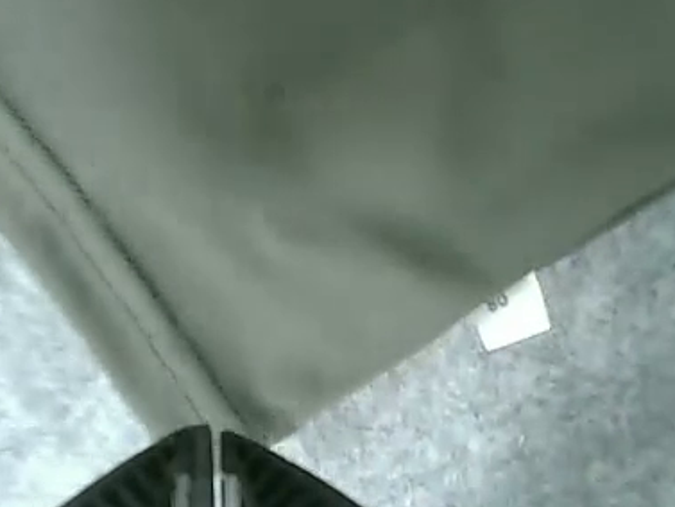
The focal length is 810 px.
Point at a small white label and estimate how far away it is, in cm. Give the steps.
Position in the image: (514, 310)
Edges: (474, 326), (545, 300)
Apparent size = sqrt((545 - 474)^2 + (326 - 300)^2) = 76 px
True size: about 1.7 cm
Distance from the camera = focal length * true size / apparent size = 810 * 1.7 / 76 = 18.1 cm
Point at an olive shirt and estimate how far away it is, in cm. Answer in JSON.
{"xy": [319, 113], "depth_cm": 16.1}
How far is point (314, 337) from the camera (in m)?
0.180
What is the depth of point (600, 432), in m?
0.204
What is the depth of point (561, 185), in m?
0.178
